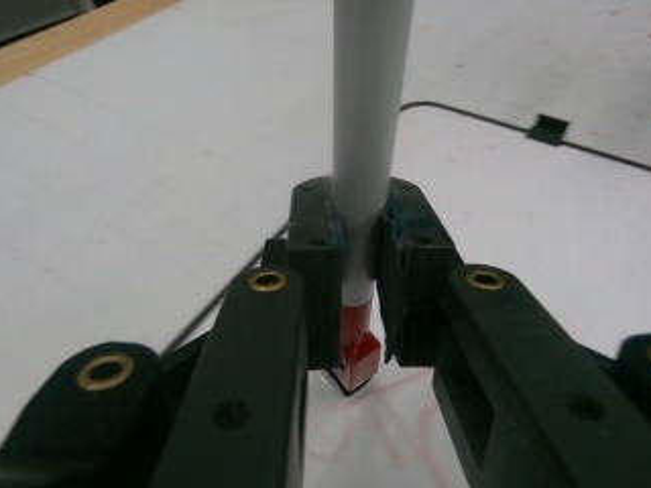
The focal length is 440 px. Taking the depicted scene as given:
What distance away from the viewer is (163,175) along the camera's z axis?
210 millimetres

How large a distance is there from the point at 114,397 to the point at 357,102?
0.060 metres

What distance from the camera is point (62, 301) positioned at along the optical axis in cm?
16.4

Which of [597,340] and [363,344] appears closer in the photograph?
[363,344]

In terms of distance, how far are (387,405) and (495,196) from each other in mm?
106

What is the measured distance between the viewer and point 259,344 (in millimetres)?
62

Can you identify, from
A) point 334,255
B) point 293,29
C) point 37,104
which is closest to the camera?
point 334,255

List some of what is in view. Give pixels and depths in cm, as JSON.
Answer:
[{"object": "marker", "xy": [363, 153], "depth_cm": 8.7}]

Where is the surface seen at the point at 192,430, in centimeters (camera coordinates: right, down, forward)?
(-1.5, 2.0, 4.9)

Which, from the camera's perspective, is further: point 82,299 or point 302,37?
point 302,37

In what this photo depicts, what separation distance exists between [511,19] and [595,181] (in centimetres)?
18.2

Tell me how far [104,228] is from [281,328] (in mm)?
152

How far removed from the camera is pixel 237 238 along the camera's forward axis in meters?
0.182

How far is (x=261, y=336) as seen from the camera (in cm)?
6.3

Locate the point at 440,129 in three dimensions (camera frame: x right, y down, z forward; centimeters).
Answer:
(5.8, -5.8, 22.2)

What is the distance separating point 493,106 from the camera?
242 millimetres

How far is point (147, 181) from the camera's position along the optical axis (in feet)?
0.680

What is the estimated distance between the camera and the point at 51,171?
214 mm
